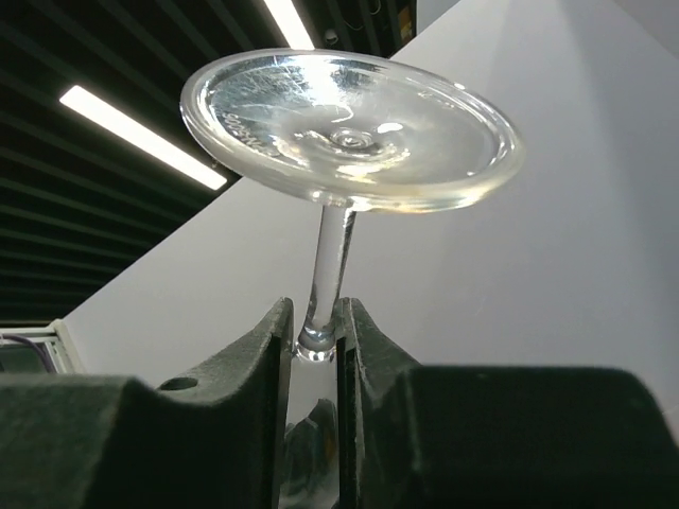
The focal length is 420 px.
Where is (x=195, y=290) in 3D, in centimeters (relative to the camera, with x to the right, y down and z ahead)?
(-24.6, 5.4, 70.8)

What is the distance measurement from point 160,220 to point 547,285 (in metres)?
2.86

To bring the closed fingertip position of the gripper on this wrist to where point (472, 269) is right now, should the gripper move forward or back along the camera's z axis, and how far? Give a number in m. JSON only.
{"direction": "forward", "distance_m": 0.433}

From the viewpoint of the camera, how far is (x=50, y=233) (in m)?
2.31

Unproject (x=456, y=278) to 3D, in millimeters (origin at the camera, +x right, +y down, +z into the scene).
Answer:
(164, 28, 587)

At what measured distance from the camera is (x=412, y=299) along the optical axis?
0.60 metres

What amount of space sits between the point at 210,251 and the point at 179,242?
6.6cm

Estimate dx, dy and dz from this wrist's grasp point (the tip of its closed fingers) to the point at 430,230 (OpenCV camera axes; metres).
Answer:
(0.139, -0.057, 0.457)

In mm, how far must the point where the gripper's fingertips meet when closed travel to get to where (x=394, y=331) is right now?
471

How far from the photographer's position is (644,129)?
1.776 ft

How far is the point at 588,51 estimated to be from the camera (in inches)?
22.57

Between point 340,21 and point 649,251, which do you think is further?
point 340,21

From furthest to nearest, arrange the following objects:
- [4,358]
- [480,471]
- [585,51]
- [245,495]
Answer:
[4,358]
[585,51]
[245,495]
[480,471]

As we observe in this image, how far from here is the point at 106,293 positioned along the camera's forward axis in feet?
2.49

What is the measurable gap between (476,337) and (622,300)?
185mm

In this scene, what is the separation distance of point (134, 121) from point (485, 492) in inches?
89.23

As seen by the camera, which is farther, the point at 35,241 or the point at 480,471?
the point at 35,241

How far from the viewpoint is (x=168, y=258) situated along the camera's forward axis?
733 mm

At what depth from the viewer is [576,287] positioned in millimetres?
540

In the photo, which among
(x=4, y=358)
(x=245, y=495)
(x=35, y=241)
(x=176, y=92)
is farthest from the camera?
(x=35, y=241)

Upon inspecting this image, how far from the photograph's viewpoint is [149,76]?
1.81 meters

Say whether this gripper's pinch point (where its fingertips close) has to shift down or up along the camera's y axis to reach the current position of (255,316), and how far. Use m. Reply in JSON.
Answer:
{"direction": "down", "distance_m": 0.076}

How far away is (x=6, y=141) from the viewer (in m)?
1.72

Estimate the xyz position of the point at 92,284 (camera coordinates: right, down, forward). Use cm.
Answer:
(-177.9, 18.8, 297.5)

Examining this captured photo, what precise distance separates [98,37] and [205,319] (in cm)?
142.8

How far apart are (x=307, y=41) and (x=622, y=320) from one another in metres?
2.00

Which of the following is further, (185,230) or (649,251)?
(185,230)
